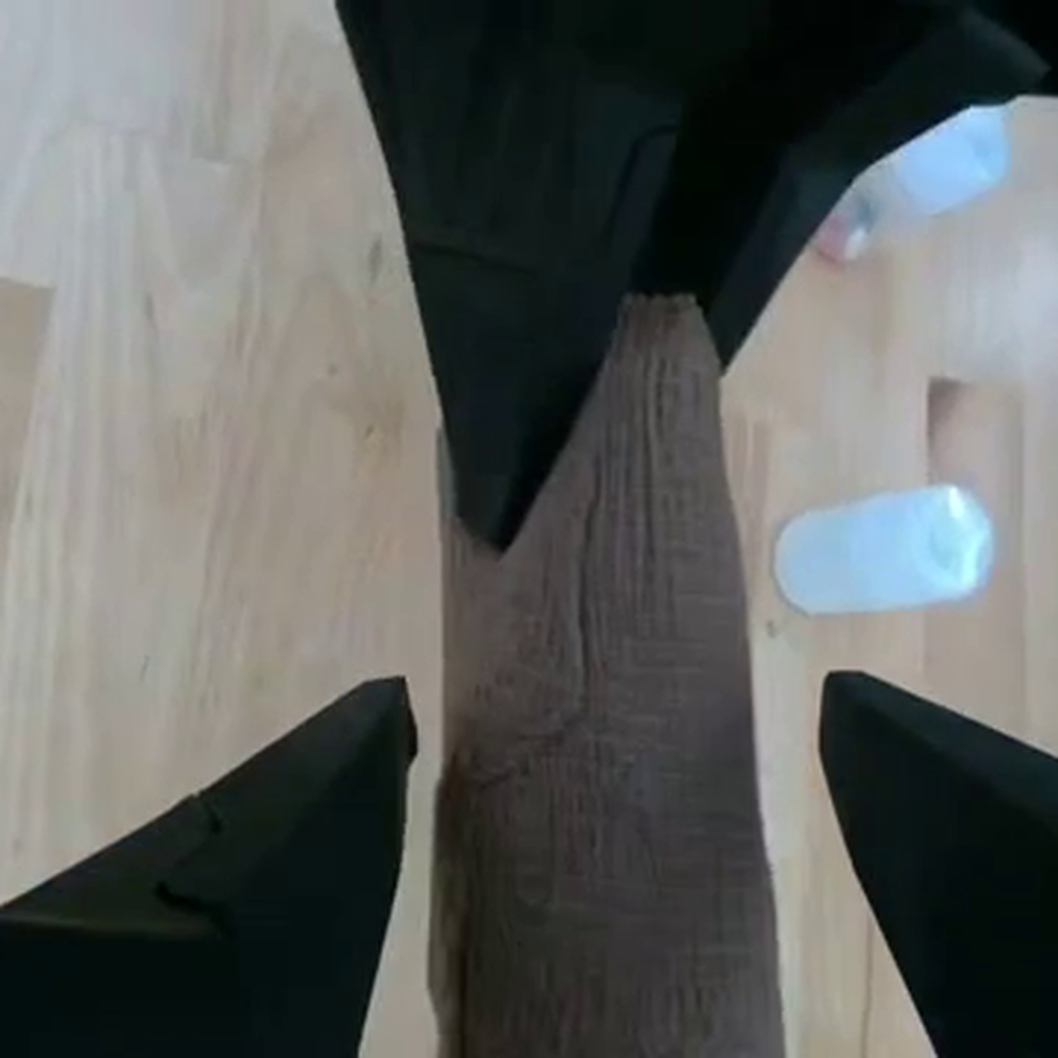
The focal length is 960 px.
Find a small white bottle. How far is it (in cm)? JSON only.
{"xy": [891, 553], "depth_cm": 26.4}
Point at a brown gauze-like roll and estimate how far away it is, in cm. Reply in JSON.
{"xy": [603, 936], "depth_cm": 9.9}
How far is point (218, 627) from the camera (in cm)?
24.4
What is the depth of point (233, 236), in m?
0.257
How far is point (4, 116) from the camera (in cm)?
23.9
